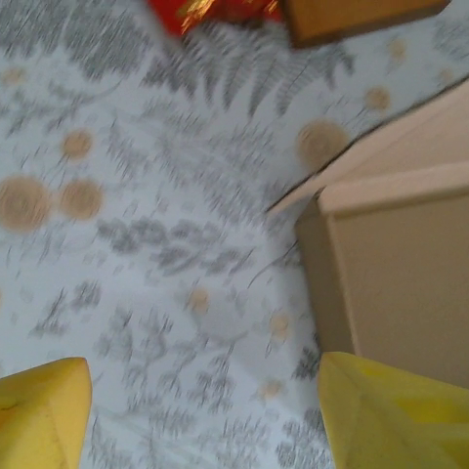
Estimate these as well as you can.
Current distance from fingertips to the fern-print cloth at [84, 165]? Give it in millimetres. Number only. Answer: 206
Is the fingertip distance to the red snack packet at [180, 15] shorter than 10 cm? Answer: nope
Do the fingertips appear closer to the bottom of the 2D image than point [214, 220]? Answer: yep
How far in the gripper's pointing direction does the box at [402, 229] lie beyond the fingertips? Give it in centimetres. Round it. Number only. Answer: 18
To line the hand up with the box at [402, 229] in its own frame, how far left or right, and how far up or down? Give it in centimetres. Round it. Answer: right by 14; down by 4
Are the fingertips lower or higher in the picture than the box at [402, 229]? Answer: lower
